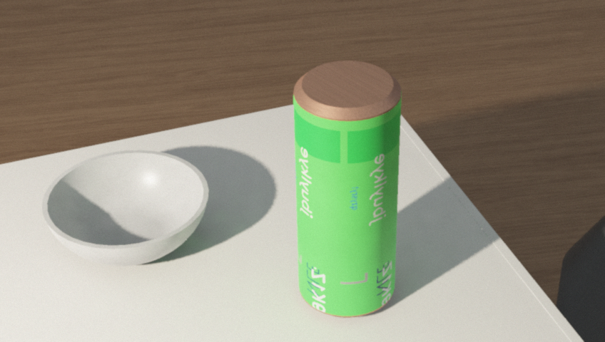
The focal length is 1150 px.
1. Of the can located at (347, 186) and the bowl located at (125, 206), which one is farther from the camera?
My answer is the bowl.
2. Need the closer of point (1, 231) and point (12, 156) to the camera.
Point (1, 231) is closest.
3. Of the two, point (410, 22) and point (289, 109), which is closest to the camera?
I'd say point (289, 109).
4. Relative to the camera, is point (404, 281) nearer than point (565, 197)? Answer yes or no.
yes
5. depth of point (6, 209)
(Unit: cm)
About 70.9cm from the camera.
